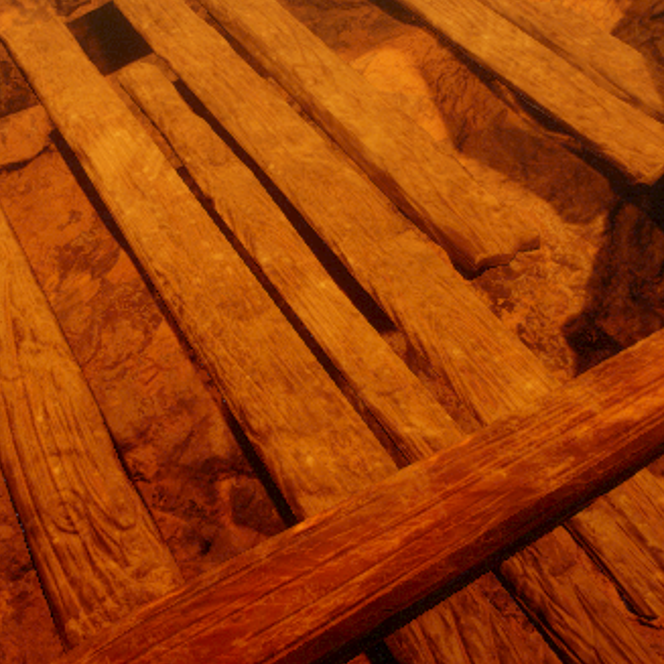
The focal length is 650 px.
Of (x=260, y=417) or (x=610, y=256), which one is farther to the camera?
(x=610, y=256)

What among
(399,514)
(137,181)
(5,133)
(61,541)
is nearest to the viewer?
(399,514)

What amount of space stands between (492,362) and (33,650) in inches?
62.1

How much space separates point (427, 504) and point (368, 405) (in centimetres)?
46

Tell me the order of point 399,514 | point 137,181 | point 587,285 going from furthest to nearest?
1. point 587,285
2. point 137,181
3. point 399,514

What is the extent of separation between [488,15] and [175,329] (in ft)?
5.71

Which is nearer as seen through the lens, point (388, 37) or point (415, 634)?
point (415, 634)

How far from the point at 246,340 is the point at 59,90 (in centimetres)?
124

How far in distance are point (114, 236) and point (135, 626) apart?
6.36 feet

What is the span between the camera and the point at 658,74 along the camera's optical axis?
251 cm

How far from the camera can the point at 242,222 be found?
1894mm

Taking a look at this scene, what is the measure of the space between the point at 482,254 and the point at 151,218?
0.95m

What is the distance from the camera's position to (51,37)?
2.31 metres

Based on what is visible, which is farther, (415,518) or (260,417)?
(260,417)

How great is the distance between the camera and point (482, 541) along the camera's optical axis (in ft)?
3.93

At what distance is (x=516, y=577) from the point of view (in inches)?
56.4

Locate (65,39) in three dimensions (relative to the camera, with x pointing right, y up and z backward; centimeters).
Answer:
(-102, 112, -231)

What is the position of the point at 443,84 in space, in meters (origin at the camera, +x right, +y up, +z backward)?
(0.43, 1.02, -2.74)

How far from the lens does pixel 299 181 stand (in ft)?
6.59

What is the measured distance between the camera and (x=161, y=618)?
101 centimetres

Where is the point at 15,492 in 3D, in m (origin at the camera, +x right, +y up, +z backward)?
(-0.70, -0.35, -1.34)

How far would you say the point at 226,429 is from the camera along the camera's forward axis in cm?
212

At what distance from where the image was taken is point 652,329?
2.40m
